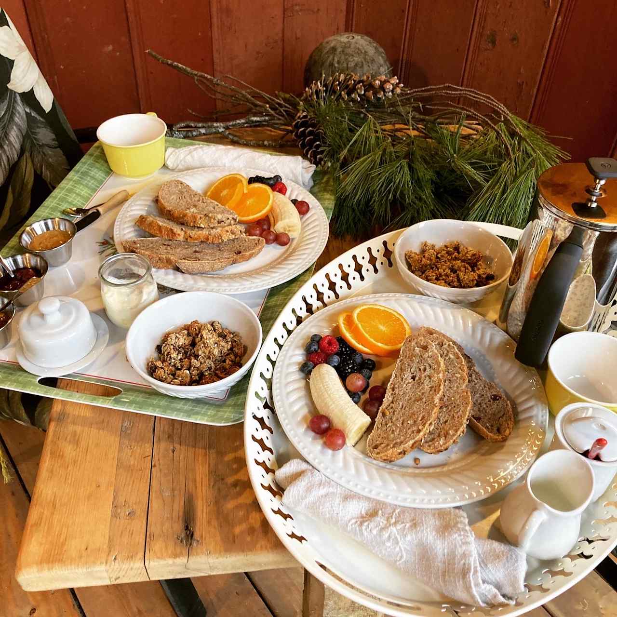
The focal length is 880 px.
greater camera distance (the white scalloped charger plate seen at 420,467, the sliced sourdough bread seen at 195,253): The sliced sourdough bread.
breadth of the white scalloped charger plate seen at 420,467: 27.1 cm.
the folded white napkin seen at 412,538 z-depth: 78.8 cm.
